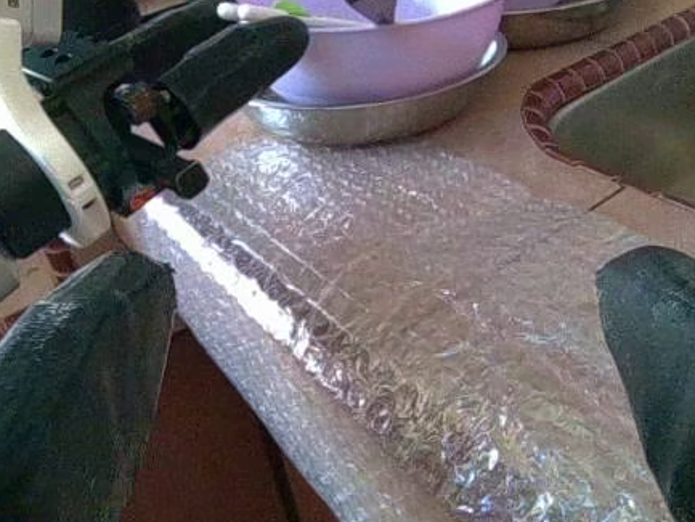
Of the pair the point at (87, 439) and the point at (333, 153), the one farther out is the point at (333, 153).
The vector from the point at (333, 153) to the point at (490, 204) has a length of 9.4 cm.
In this photo, of the point at (363, 312) and the point at (379, 193), the more distant one is the point at (379, 193).
Taking depth into account, the point at (87, 439) and the point at (203, 95) are 17.6 cm apart.
The distance from the camera to the point at (203, 95) is 22.5 cm.
The distance of the point at (379, 193) from the point at (650, 214) is about 11.3 cm.
From the viewpoint of this photo, the point at (490, 204) is 27.7 cm away.
